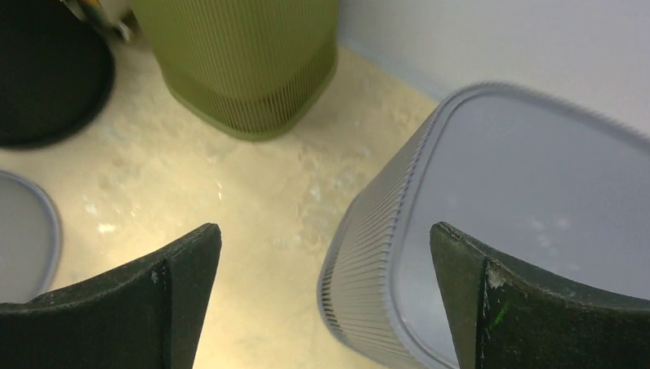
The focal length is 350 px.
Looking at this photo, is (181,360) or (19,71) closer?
(181,360)

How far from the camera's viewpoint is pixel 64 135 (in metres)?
0.519

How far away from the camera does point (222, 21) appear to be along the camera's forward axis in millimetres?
336

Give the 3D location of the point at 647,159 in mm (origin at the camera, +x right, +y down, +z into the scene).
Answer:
(220, -17, 235)

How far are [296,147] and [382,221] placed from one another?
33.8 centimetres

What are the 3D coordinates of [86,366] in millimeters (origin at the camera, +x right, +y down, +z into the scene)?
(-46, 35, 67)

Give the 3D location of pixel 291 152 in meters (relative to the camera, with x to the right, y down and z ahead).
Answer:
(-0.052, -0.049, 0.544)

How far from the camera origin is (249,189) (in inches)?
20.54

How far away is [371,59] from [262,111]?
236mm

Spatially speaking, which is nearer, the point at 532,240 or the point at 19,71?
the point at 532,240

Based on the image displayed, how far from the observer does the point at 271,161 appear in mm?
537

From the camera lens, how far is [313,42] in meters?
0.443

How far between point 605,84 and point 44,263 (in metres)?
0.744

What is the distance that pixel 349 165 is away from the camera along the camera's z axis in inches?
21.38

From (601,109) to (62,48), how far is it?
0.700 m

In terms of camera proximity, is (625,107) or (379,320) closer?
(379,320)

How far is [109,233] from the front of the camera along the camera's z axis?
0.489 meters

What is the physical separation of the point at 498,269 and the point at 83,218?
55.8 centimetres

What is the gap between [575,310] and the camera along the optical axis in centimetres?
6.1

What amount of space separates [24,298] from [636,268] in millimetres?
629

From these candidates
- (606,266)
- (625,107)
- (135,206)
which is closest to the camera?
(606,266)

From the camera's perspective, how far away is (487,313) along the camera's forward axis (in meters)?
0.096

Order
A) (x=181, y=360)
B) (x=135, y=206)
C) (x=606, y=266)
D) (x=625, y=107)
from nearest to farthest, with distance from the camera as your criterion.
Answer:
(x=181, y=360)
(x=606, y=266)
(x=625, y=107)
(x=135, y=206)
